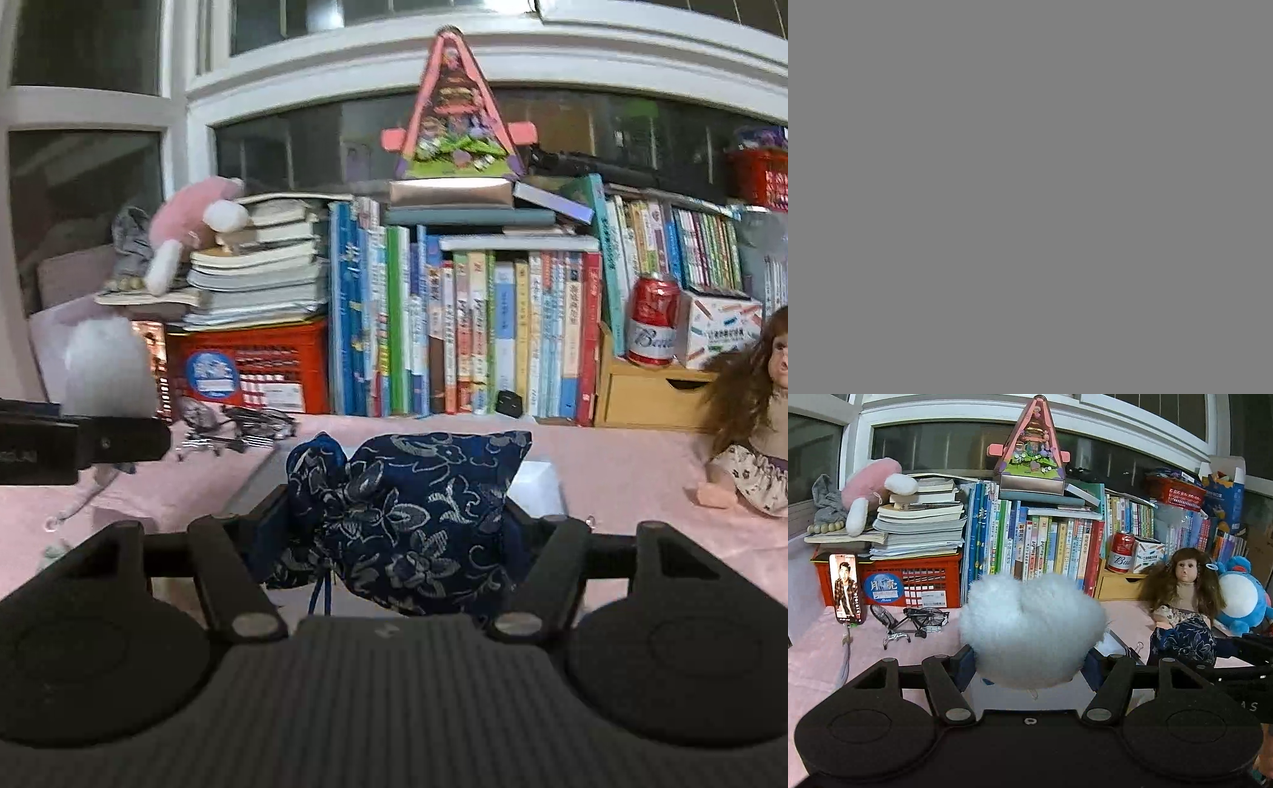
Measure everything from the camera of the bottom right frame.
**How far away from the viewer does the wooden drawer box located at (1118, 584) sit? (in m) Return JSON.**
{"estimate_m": 0.668}

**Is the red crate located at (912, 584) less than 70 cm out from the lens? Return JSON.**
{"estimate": true}

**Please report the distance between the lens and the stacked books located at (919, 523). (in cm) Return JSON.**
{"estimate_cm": 44.4}

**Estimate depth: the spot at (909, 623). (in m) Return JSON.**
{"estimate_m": 0.462}

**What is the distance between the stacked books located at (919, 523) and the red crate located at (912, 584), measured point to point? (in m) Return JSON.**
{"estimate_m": 0.144}

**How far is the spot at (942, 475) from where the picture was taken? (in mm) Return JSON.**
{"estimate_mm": 462}

